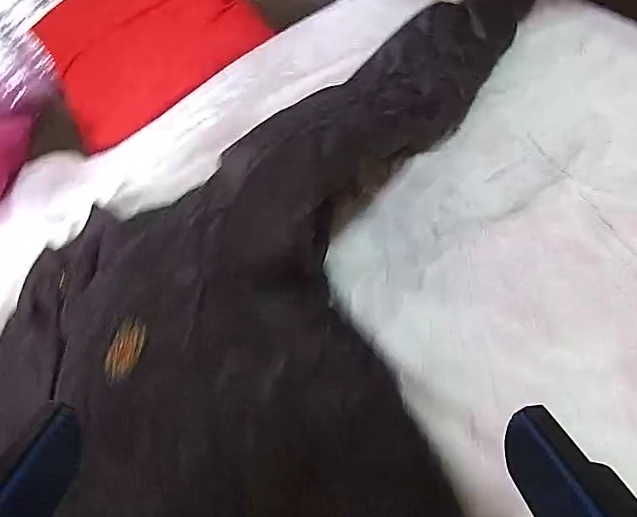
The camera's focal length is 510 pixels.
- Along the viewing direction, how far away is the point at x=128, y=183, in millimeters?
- Roughly 622 mm from the viewpoint.
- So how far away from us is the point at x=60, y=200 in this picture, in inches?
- The point at x=60, y=200 sits about 27.6 in away.
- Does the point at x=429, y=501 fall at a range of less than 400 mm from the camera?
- yes
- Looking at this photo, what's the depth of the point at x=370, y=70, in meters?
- That's 0.459 m.
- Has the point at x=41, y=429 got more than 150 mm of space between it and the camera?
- no
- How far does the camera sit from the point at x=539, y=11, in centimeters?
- Roughly 46.0 cm.
